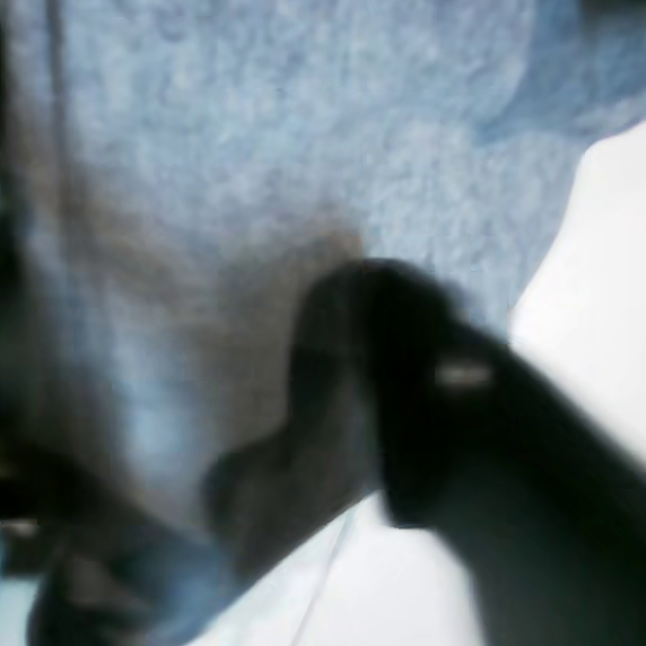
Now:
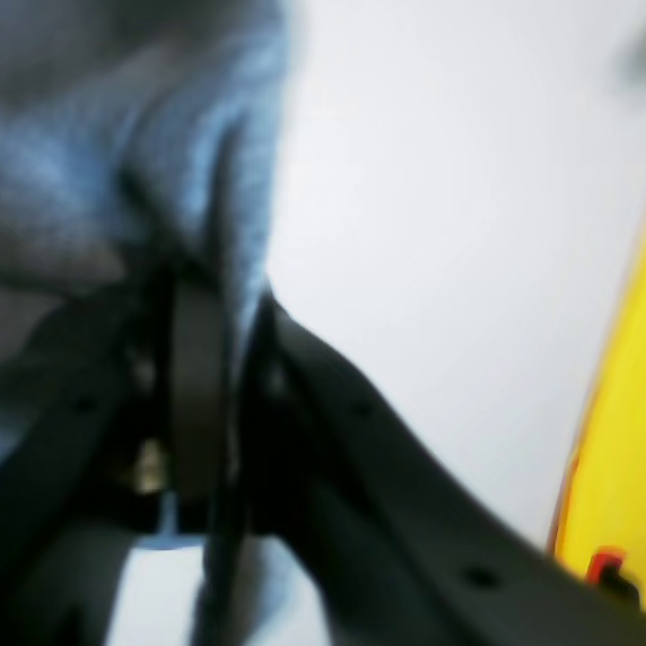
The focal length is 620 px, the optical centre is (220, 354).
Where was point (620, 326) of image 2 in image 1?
out of view
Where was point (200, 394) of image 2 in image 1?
moved
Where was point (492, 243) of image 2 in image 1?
out of view
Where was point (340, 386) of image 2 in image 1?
on the gripper
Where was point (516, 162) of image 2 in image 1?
out of view
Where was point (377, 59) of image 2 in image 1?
out of view
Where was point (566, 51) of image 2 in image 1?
out of view
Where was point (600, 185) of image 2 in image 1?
out of view
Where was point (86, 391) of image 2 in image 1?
on the gripper
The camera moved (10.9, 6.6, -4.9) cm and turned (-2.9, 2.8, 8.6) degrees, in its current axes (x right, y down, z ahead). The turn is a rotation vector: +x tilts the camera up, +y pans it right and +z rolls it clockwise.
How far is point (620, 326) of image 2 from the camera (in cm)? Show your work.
In image 1: out of view, so can't triangulate
Depth ≈ 37.3 cm
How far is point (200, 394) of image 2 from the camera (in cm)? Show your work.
In image 1: it moved, so can't triangulate
Depth ≈ 9.0 cm
